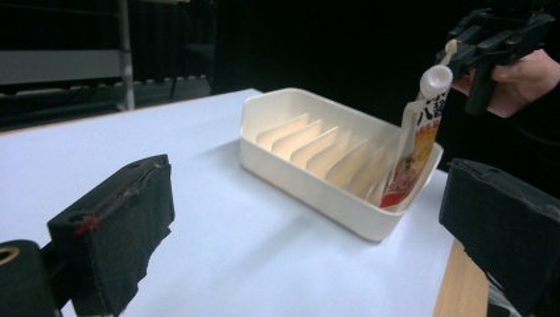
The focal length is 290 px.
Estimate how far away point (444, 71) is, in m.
0.234
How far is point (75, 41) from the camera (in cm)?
177.6
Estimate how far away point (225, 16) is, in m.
1.420
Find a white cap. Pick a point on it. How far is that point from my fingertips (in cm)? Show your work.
Where the fingertips would meet: pixel (304, 177), depth ~ 11.4 cm
White cap: pixel (436, 79), depth ~ 23.8 cm
Ahead = object depth - fingertip depth = 23.8 - 11.4 = 12.4 cm
Right of the fingertips ~ 12.1 cm
Down from the fingertips ~ -7.3 cm
Total distance = sqrt(ahead**2 + right**2 + down**2) = sqrt(12.4**2 + 12.1**2 + (-7.3)**2) = 18.8 cm
